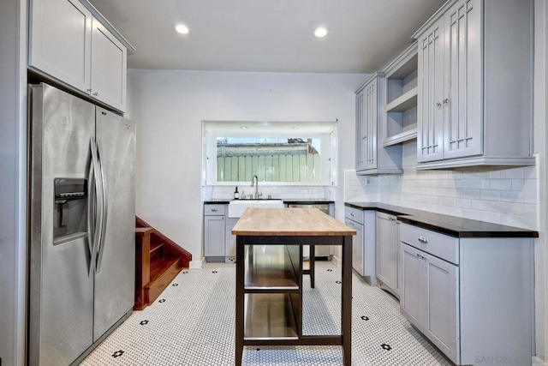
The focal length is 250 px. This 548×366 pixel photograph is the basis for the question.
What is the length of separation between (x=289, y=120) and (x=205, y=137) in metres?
1.36

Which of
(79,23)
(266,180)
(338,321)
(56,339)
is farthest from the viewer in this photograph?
(266,180)

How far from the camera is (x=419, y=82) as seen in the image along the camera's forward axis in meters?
2.24

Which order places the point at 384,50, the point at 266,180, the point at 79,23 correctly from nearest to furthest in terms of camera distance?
the point at 79,23 < the point at 384,50 < the point at 266,180

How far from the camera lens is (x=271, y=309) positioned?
219cm

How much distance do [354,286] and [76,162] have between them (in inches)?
114

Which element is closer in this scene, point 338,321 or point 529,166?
point 529,166

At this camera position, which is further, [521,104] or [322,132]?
[322,132]

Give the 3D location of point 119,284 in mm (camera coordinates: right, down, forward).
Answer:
(-1256, 821, 2055)

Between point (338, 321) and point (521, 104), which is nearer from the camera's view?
point (521, 104)

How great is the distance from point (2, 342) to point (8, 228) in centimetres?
61

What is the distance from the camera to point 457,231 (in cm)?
150

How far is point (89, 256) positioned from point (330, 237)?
161cm

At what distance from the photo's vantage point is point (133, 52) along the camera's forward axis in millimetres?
3053

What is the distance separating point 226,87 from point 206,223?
6.46 feet

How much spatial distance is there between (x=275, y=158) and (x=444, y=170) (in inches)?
104

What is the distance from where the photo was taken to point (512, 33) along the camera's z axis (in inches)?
62.5

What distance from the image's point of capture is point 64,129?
1.52 m

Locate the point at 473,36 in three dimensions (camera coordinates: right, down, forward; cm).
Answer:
(130, -95, 165)

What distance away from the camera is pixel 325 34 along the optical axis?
8.83ft

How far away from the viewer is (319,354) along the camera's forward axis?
5.80 ft

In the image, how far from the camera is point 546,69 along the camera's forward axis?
152 centimetres

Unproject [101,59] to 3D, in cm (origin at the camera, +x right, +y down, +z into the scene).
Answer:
(-137, -98, 200)
